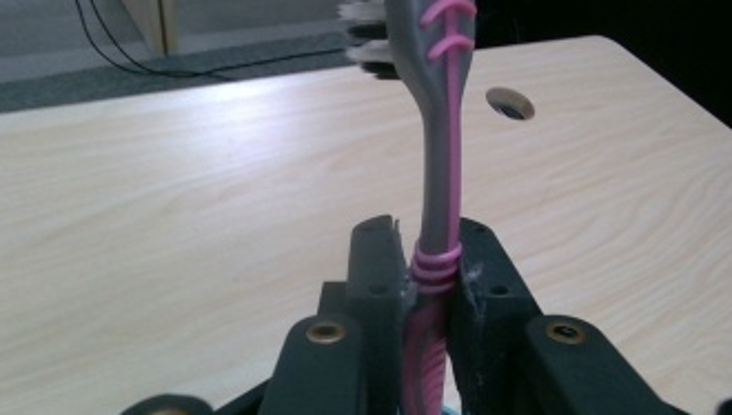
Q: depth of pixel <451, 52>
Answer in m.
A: 0.077 m
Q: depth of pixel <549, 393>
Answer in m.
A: 0.063 m
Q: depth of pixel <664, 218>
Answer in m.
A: 0.396 m
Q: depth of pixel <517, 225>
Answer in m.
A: 0.351 m
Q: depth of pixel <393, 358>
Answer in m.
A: 0.078 m
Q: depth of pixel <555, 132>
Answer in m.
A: 0.443 m
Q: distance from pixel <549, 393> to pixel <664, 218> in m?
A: 0.402 m
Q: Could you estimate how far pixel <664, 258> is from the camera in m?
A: 0.363 m
